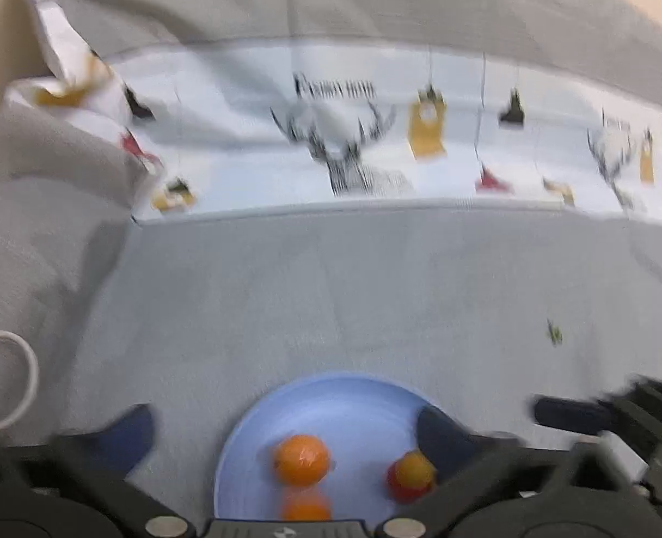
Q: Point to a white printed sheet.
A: (x=354, y=132)
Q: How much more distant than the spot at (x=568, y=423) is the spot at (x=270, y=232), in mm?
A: 311 mm.
